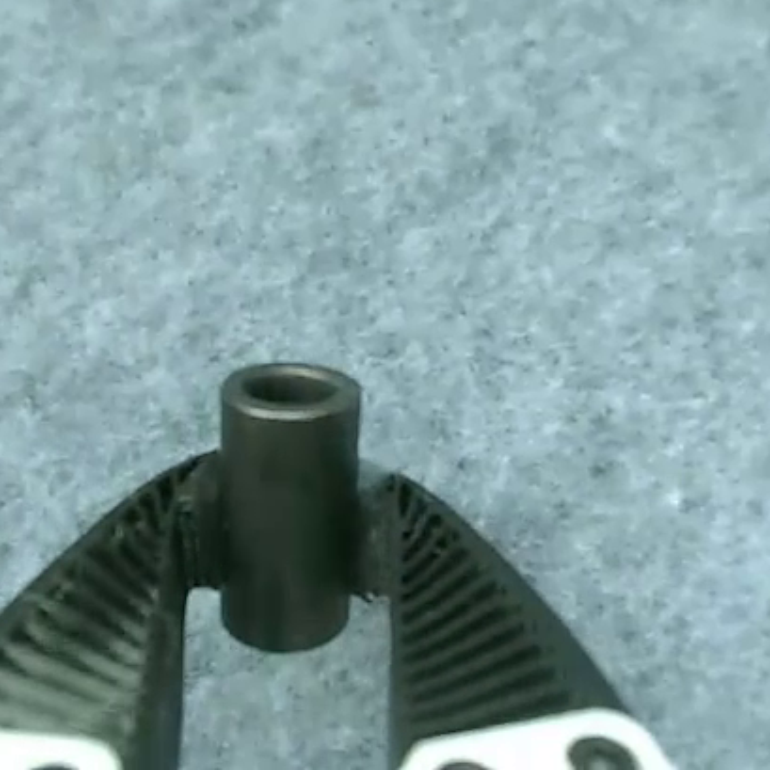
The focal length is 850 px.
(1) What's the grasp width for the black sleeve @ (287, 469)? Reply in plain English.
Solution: Around 0.019 m across.
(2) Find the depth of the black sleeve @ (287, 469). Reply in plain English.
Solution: About 0.104 m.
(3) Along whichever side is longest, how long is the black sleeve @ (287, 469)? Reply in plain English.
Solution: I'd put the black sleeve @ (287, 469) at 0.039 m.
